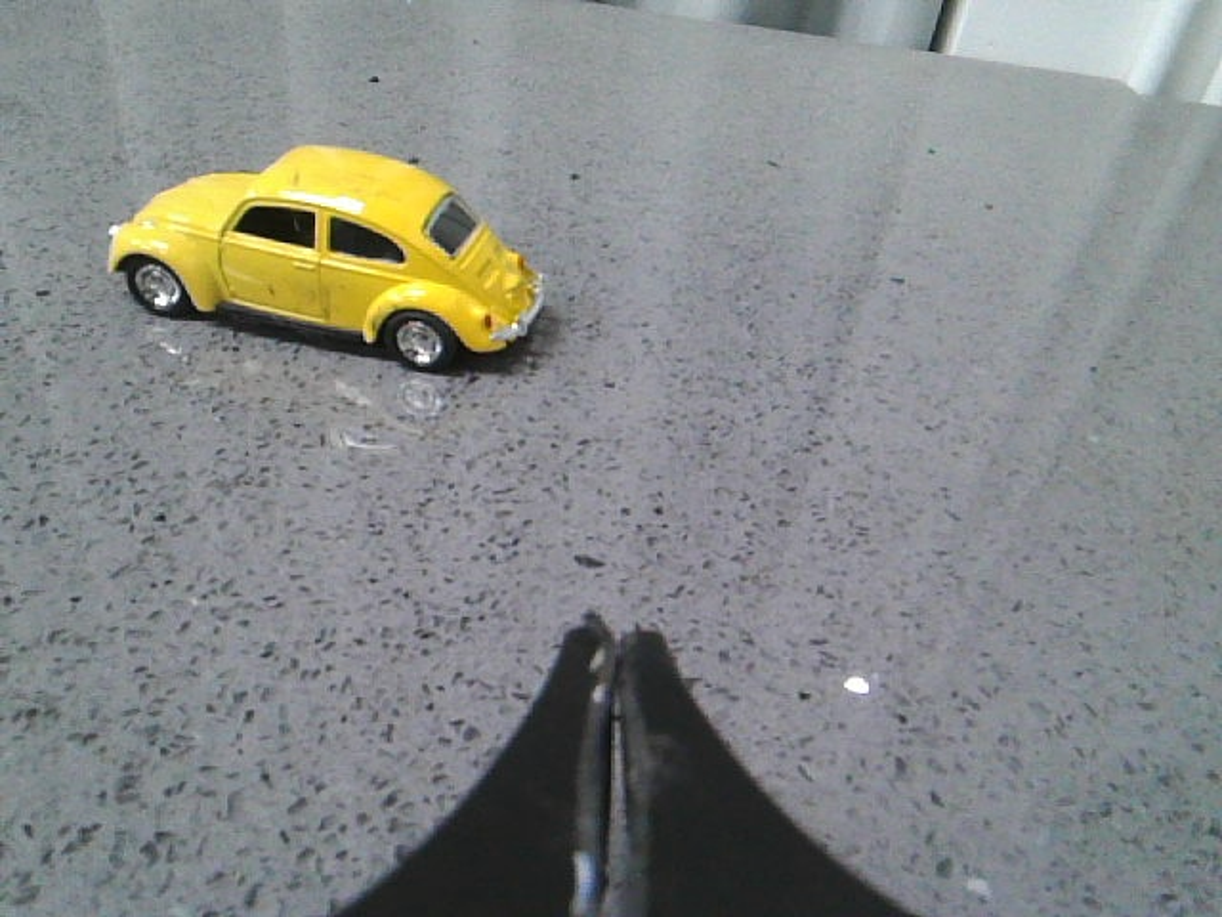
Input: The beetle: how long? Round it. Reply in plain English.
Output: It's 4 inches long.
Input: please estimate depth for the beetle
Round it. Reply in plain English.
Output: About 9 inches from the camera.
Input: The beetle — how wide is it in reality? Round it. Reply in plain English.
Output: Best guess: 2 inches.
